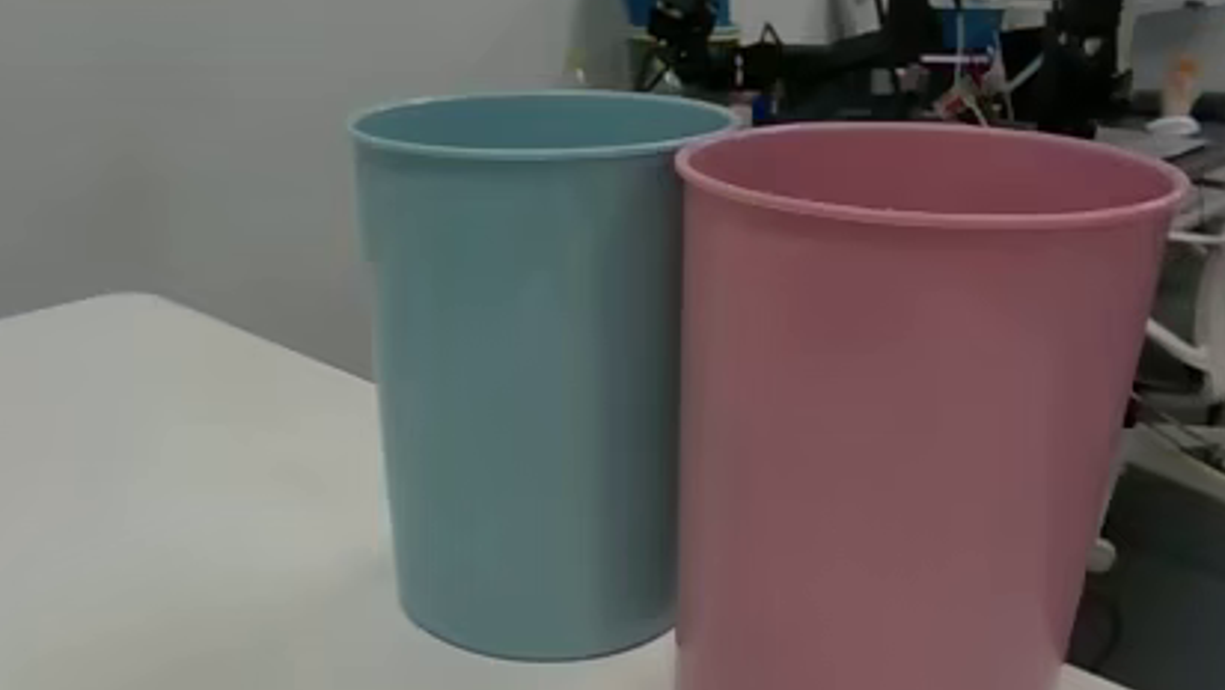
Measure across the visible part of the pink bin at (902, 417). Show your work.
Real span ≈ 14.4 cm
Edges: (682, 472), (1110, 472)
Span in pixels = 1110 − 682 = 428 px
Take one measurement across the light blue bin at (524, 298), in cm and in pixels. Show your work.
Real span ≈ 26.8 cm
Edges: (539, 92), (575, 656)
Span in pixels = √((575 − 539)² + (656 − 92)²) = 565 px
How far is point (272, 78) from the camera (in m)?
1.666
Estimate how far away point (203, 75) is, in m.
1.596
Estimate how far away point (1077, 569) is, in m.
0.403
